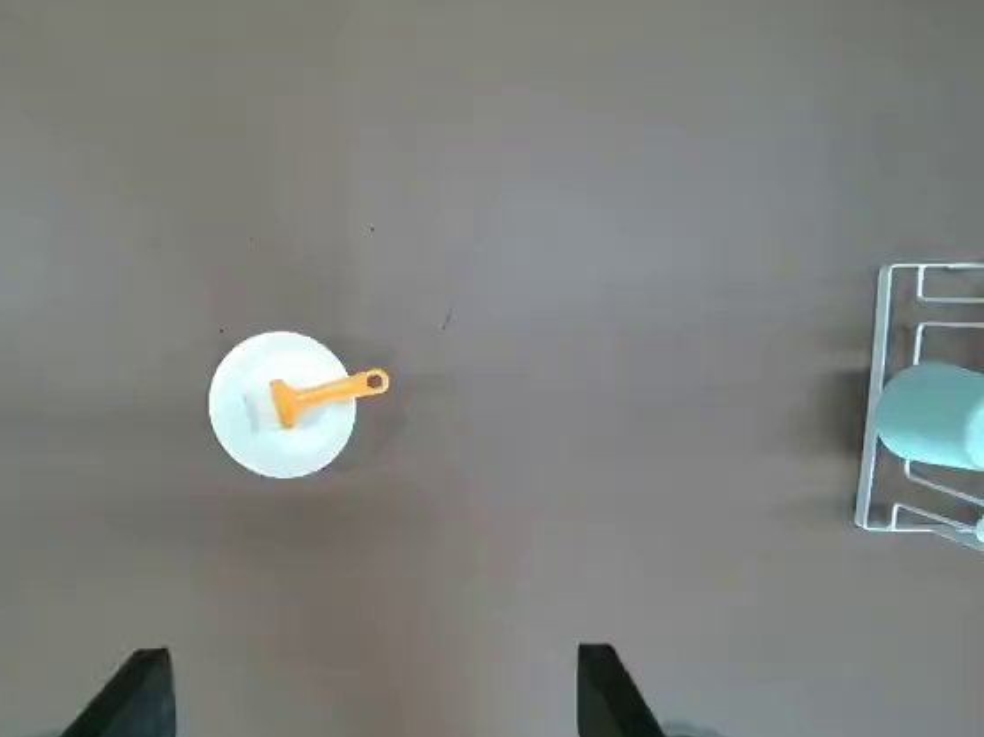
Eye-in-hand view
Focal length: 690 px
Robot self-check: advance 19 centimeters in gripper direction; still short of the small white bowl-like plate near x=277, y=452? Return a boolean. true
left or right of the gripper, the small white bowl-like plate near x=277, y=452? I'm going with left.
